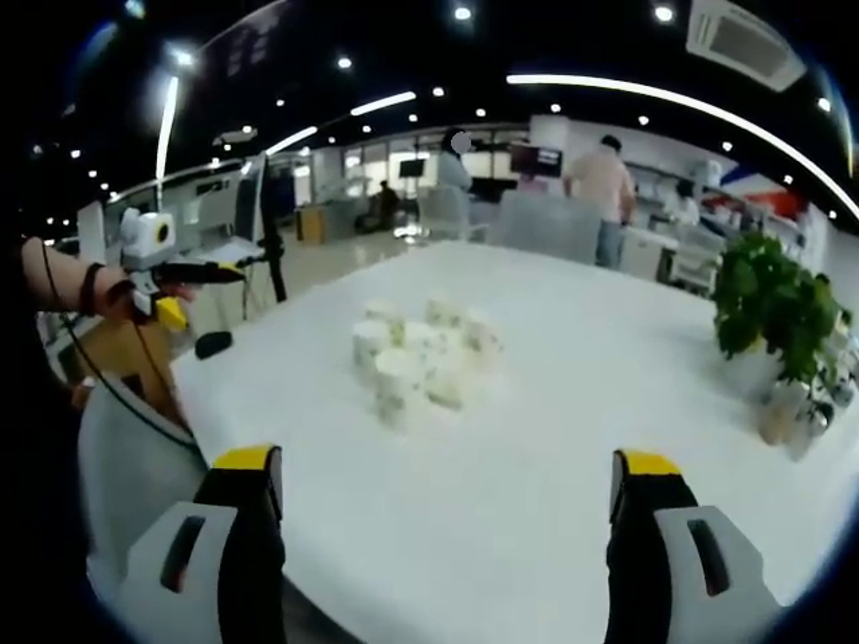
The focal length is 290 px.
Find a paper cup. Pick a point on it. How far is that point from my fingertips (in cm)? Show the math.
Where the fingertips would meet: pixel (468, 443), depth ≈ 12.8 cm
Paper cup: pixel (397, 372), depth ≈ 29.9 cm
Ahead = object depth − fingertip depth = 29.9 − 12.8 = 17.1 cm
Right of the fingertips ≈ -6.1 cm
Down from the fingertips ≈ -0.7 cm
Total distance = √(ahead² + right² + down²) = √(17.1² + (-6.1)² + (-0.7)²) = 18.2 cm
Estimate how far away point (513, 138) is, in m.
4.69
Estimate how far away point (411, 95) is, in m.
3.32
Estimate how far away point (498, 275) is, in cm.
83.7
